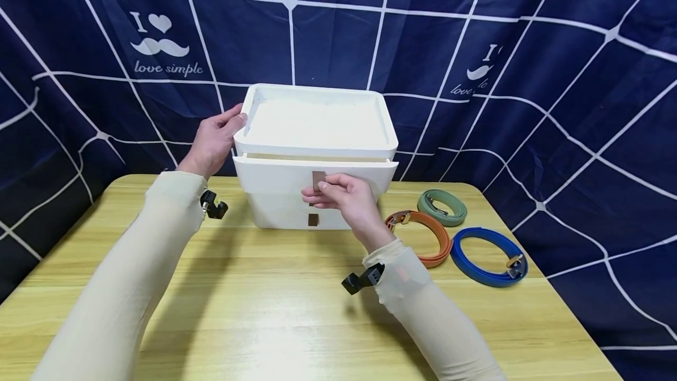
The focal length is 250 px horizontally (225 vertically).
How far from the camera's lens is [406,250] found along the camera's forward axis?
1.096 ft

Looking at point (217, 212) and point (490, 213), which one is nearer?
point (217, 212)

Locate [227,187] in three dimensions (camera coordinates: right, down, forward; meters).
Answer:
(-0.268, -0.006, 0.643)

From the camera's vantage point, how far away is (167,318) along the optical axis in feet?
1.333

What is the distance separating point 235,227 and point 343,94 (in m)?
0.404

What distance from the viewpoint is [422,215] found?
0.597m

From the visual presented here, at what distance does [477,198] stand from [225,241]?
27.42 inches

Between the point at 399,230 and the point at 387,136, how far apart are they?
275 millimetres

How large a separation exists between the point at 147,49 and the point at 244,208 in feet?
1.264

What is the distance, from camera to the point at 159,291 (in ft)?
0.953

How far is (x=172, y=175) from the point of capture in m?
0.333

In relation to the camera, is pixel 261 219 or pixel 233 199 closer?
pixel 261 219

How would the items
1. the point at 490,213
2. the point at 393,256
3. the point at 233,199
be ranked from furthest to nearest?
the point at 490,213
the point at 233,199
the point at 393,256

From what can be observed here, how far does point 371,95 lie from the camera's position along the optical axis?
0.513 metres

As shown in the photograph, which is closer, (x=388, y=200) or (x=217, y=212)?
(x=217, y=212)

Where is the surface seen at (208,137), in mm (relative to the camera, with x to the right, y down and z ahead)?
(-188, -90, 379)

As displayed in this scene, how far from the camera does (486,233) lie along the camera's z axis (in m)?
0.572

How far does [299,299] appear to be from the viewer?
447mm

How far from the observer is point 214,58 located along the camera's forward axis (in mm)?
458

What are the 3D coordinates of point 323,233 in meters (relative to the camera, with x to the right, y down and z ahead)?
(-0.016, 0.113, 0.569)

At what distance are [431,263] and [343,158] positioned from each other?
1.012 feet

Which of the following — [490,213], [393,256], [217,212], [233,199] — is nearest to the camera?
[393,256]

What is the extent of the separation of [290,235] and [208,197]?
0.772ft
